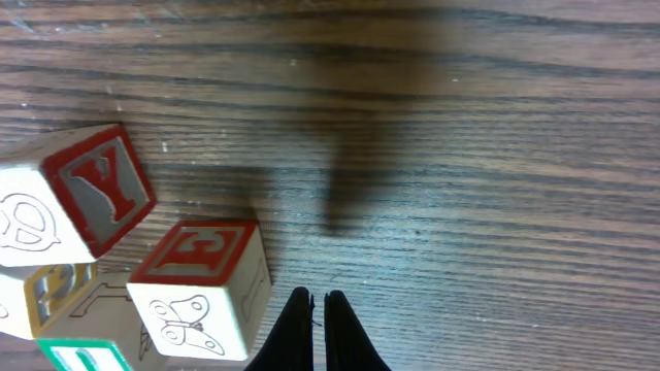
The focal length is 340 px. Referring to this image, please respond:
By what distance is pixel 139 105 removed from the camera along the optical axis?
0.316 feet

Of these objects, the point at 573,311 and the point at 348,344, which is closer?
the point at 348,344

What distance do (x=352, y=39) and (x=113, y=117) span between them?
0.07m

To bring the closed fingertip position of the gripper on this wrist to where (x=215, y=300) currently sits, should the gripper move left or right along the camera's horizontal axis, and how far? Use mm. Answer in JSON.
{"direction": "left", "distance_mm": 30}

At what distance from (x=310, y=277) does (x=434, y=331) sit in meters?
0.05

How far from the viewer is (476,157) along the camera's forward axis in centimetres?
9.1

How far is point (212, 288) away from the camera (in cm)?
8.8

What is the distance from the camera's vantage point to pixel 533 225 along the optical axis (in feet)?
0.32

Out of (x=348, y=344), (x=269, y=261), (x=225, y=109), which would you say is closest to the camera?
(x=348, y=344)

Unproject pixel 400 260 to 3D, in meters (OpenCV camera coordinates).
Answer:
(0.024, 0.025, 0.111)

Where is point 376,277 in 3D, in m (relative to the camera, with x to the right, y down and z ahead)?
(0.017, 0.032, 0.116)

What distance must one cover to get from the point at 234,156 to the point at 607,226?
0.363 ft

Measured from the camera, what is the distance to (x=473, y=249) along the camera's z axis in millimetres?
105

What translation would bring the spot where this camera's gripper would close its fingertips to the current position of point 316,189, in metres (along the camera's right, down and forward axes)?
(-0.003, -0.033, 0.007)

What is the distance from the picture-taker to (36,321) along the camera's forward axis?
0.352 feet

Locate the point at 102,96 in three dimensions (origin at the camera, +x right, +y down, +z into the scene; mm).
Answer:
(-65, -26, 96)

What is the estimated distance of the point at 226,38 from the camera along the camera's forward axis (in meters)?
0.08

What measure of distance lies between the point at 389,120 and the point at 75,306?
0.12 meters

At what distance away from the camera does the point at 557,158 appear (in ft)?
0.29

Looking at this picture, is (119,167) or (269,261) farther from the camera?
(269,261)

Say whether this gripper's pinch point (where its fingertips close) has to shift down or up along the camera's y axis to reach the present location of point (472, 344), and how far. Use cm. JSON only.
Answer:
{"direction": "down", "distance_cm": 2.6}

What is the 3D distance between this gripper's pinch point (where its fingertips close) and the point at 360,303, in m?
0.03

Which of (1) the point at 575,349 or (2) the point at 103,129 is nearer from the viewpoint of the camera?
(2) the point at 103,129

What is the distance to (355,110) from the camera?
0.292 ft

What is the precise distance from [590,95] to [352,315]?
7.7cm

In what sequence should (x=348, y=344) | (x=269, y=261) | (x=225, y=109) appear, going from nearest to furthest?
(x=348, y=344)
(x=225, y=109)
(x=269, y=261)

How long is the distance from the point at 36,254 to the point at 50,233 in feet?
0.04
